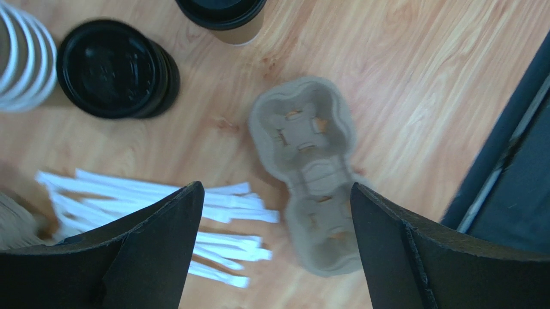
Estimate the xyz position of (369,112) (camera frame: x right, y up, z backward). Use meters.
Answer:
(0.109, 0.054, -0.336)

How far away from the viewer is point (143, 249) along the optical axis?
0.085 m

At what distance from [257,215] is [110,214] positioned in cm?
17.7

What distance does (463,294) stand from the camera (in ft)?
0.199

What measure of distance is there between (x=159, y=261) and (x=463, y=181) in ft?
1.180

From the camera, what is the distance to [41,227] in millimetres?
335

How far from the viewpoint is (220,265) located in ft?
1.123

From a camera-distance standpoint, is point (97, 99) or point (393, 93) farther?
point (393, 93)

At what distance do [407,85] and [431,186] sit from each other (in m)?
0.126

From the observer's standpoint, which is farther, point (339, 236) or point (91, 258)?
point (339, 236)

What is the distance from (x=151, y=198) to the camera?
335 mm

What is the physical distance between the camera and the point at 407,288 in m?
0.086

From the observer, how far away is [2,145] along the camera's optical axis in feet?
1.131

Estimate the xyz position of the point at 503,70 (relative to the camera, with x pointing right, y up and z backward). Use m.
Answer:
(0.269, 0.104, -0.330)

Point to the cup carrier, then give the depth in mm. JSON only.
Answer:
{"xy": [303, 148], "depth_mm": 336}

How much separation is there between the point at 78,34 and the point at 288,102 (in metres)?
0.204

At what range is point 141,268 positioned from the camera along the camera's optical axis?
0.275 ft

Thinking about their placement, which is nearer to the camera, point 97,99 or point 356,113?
point 97,99
